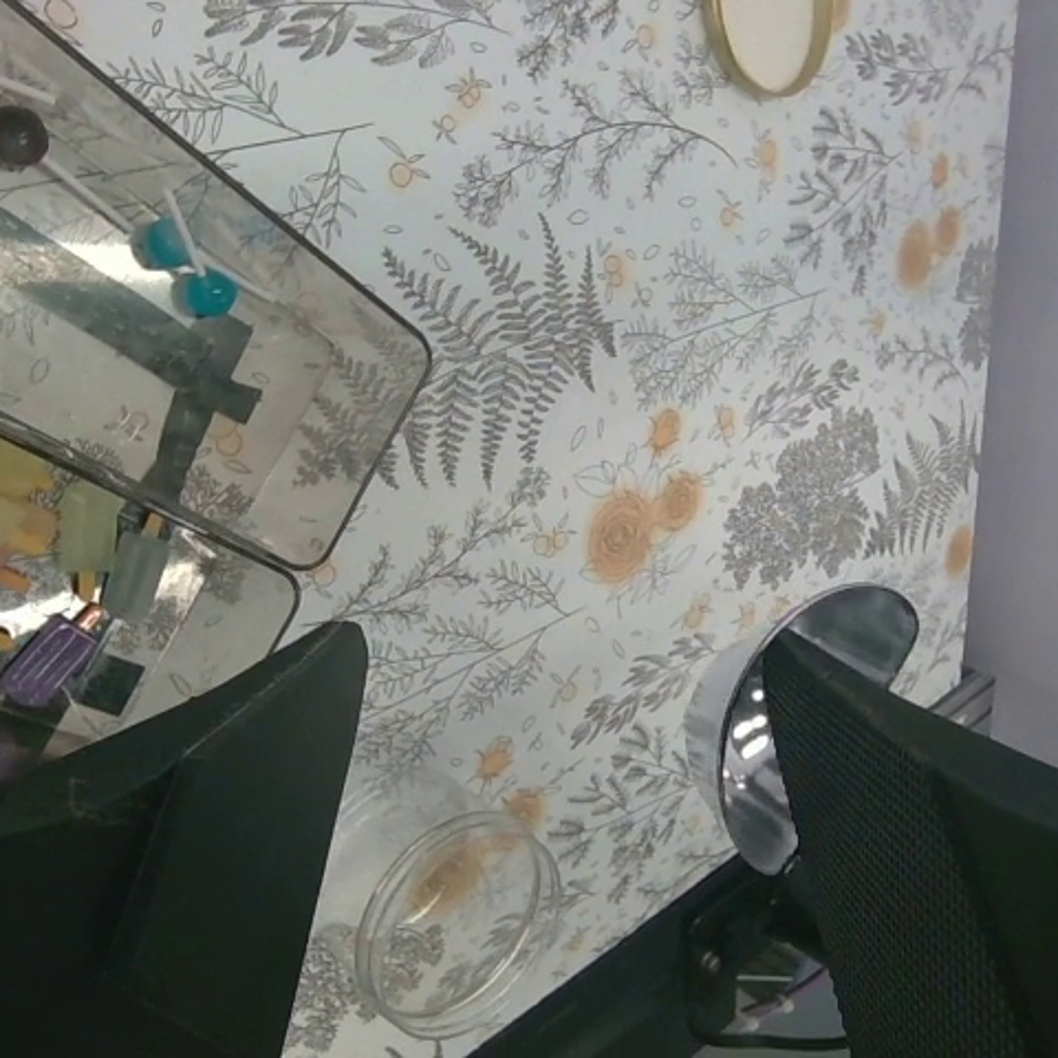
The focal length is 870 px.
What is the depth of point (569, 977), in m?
0.458
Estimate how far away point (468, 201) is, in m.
0.322
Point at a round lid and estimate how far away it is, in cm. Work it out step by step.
Position in the image: (461, 915)
Edge pixels: (381, 1013), (530, 833)
Apparent size = √((530 − 381)² + (1013 − 833)²) = 234 px
Actual size ≈ 10.0 cm
Distance = focal length × actual size ÷ apparent size = 870 × 10.0 ÷ 234 = 37.2 cm
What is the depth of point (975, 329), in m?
0.598
